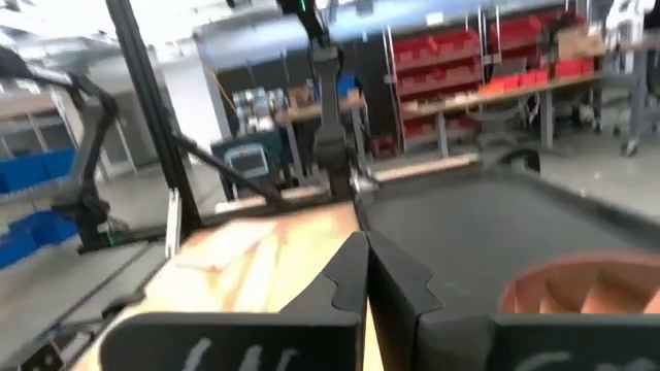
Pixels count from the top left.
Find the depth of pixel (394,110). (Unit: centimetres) 382.6 centimetres
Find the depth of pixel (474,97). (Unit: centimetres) 296.8 centimetres
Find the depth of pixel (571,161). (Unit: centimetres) 290.1 centimetres
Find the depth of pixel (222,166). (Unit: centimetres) 73.3 centimetres
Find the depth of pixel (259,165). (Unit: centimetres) 247.9 centimetres
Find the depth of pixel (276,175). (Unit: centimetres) 264.5 centimetres
